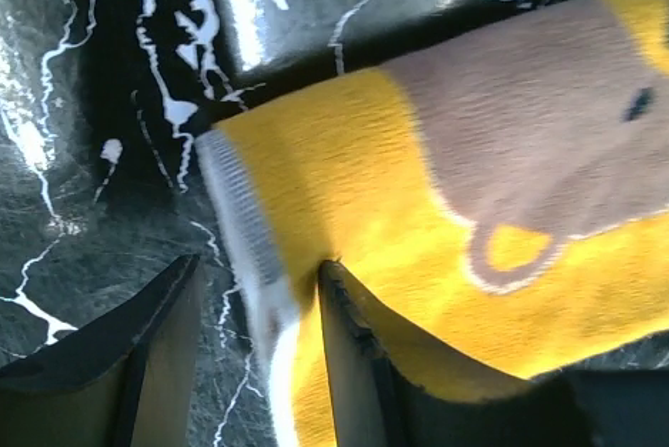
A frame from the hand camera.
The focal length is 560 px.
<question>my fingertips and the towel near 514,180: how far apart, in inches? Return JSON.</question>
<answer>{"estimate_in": 2.9}</answer>
